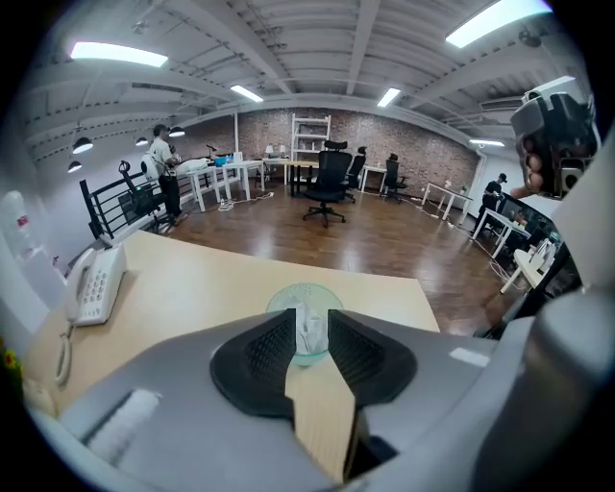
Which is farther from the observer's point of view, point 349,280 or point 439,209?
point 439,209

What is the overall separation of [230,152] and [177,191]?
3.274m

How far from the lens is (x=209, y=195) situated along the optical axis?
10.388 feet

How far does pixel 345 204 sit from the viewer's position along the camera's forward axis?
9.753 ft

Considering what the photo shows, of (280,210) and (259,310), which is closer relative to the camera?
(259,310)

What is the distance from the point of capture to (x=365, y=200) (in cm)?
336.4

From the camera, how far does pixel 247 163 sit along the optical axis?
258.7 cm

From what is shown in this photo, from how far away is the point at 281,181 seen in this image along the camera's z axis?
14.455ft

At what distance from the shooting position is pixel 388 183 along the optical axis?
334.7 cm

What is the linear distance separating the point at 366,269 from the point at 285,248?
0.906 meters

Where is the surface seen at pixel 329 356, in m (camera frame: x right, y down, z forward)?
(0.028, 0.161, 0.171)

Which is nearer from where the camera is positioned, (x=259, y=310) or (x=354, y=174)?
(x=259, y=310)

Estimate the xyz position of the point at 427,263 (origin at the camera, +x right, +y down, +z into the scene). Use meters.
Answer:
(1.480, 0.279, 1.512)

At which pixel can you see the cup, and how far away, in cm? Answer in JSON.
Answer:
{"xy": [288, 300], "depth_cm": 14.6}

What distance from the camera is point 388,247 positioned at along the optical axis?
1759 millimetres

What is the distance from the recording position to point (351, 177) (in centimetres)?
284.9

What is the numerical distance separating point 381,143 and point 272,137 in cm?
331.8

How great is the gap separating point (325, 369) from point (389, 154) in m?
5.115
